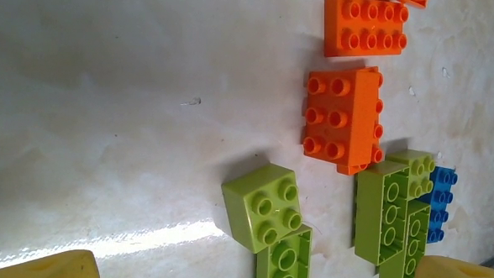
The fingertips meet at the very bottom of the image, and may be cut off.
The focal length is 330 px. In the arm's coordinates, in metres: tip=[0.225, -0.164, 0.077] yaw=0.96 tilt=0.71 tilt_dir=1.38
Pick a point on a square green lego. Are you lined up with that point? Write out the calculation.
Square green lego: pixel (262, 198)
Spot straight below the gripper: (163, 205)
Gap right in the picture ≈ 0.036 m
Gap up in the picture ≈ 0.002 m
Picture right, in the arm's axes = (cos(yaw), sin(yaw)) = (cos(0.96), sin(0.96)) = (0.574, 0.819)
Picture up, in the arm's axes = (-sin(yaw), cos(yaw)) = (-0.819, 0.574)
Move = gap right × picture right + gap up × picture up = 0.036 × (0.574, 0.819) + 0.002 × (-0.819, 0.574) = (0.019, 0.031) m
Target = tip + move = (0.225, -0.164) + (0.019, 0.031) = (0.244, -0.133) m
Length of the move = √(0.019² + 0.031²) = 0.036 m
Lined up (within 0.02 m)? 0.036 ≥ 0.02, so no
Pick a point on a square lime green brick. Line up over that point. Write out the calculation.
Square lime green brick: pixel (421, 162)
Spot straight below the gripper: (163, 205)
Gap right in the picture ≈ 0.184 m
Gap up in the picture ≈ -0.001 m
Picture right, in the arm's axes = (cos(yaw), sin(yaw)) = (cos(0.96), sin(0.96)) = (0.574, 0.819)
Picture up, in the arm's axes = (-sin(yaw), cos(yaw)) = (-0.819, 0.574)
Move = gap right × picture right + gap up × picture up = 0.184 × (0.574, 0.819) + (-0.001) × (-0.819, 0.574) = (0.106, 0.150) m
Target = tip + move = (0.225, -0.164) + (0.106, 0.150) = (0.331, -0.014) m
Length of the move = √(0.106² + 0.150²) = 0.184 m
Lined up to begin with (within 0.02 m)? 0.184 ≥ 0.02, so no
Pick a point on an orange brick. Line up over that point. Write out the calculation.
Orange brick: pixel (361, 26)
Spot straight below the gripper: (163, 205)
Gap right in the picture ≈ 0.116 m
Gap up in the picture ≈ 0.086 m
Picture right, in the arm's axes = (cos(yaw), sin(yaw)) = (cos(0.96), sin(0.96)) = (0.574, 0.819)
Picture up, in the arm's axes = (-sin(yaw), cos(yaw)) = (-0.819, 0.574)
Move = gap right × picture right + gap up × picture up = 0.116 × (0.574, 0.819) + 0.086 × (-0.819, 0.574) = (-0.004, 0.144) m
Target = tip + move = (0.225, -0.164) + (-0.004, 0.144) = (0.221, -0.020) m
Length of the move = √((-0.004)² + 0.144²) = 0.144 m
Lined up to begin with (within 0.02 m)? 0.144 ≥ 0.02, so no
